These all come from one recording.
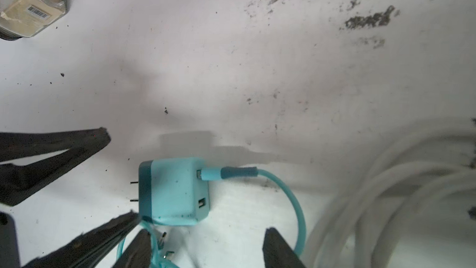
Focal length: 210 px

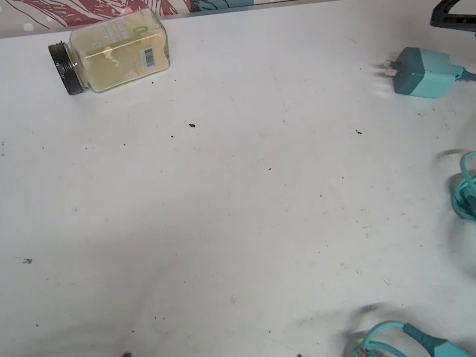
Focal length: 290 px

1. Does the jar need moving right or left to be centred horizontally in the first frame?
right
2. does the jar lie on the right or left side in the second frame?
left
